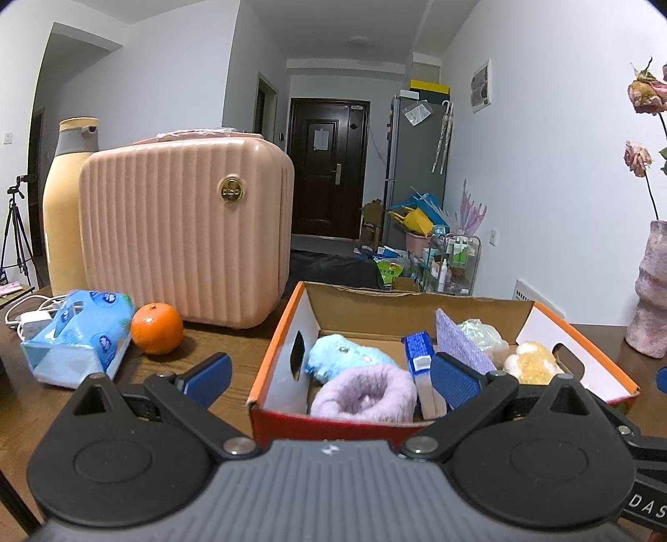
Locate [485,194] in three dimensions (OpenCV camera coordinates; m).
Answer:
(0.976, -0.538, 1.765)

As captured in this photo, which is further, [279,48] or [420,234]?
[279,48]

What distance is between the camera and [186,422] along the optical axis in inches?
2.59

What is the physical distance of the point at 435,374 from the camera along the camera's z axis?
12.9 cm

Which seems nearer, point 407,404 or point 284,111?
point 407,404

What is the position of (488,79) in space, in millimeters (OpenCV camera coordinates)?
(1020, -1296, 1534)

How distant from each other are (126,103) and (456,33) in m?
3.232

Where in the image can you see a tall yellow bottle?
(62, 208)

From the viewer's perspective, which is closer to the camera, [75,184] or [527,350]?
[527,350]

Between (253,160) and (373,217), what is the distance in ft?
12.218

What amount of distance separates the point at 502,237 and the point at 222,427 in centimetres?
174.1

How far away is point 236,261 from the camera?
13.22 inches

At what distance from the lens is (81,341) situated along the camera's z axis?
21.4 centimetres

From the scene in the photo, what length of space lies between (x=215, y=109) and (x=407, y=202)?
5.999 ft

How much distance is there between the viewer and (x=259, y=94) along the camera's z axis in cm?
314.2

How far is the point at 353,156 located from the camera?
4303 millimetres

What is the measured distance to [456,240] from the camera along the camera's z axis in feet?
5.835

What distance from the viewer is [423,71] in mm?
2886

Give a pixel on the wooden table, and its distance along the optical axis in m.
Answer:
[234, 341], 0.359 m

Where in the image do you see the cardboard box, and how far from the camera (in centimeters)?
(279, 355), 22.8 centimeters
